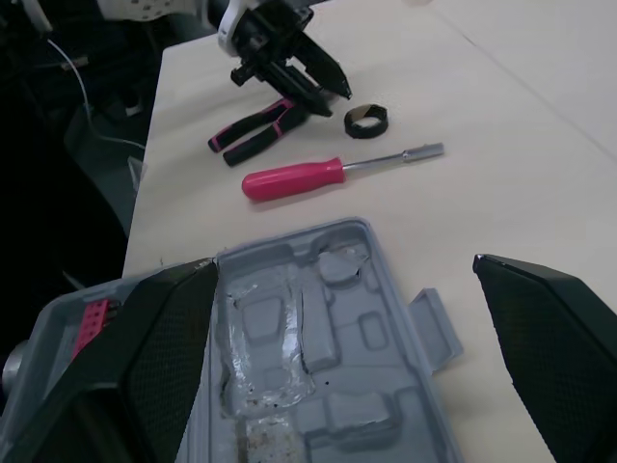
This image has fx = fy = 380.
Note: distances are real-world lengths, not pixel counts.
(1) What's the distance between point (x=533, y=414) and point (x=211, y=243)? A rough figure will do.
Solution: The distance is about 28 centimetres.
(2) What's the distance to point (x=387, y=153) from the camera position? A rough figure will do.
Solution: It's roughly 35 centimetres from the lens.
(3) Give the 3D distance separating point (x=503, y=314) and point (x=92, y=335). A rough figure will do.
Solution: approx 26 centimetres
